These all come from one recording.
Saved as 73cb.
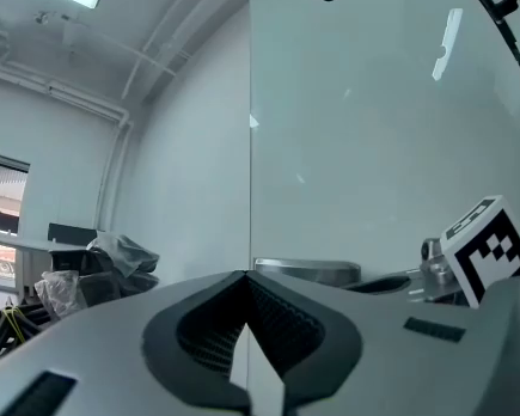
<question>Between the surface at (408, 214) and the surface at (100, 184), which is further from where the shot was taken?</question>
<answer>surface at (100, 184)</answer>
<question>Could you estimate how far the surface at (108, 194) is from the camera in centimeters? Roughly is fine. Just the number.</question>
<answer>227</answer>
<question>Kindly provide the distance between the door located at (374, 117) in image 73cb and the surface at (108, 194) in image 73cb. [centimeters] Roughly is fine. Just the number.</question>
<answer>326</answer>
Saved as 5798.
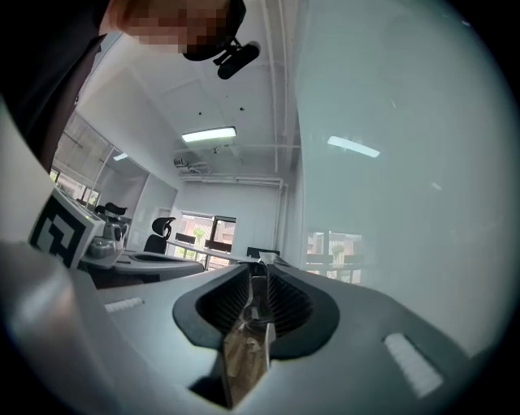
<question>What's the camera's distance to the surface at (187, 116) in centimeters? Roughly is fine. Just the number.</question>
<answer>245</answer>
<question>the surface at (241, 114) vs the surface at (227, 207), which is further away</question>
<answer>surface at (227, 207)</answer>
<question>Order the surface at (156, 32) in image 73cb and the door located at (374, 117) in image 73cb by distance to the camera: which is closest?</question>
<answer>door located at (374, 117) in image 73cb</answer>
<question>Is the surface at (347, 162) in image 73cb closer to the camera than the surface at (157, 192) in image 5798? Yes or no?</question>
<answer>Yes</answer>
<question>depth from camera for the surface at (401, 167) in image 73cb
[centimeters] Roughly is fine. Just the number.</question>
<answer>24</answer>
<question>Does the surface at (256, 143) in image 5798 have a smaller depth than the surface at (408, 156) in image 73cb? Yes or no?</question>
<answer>No</answer>
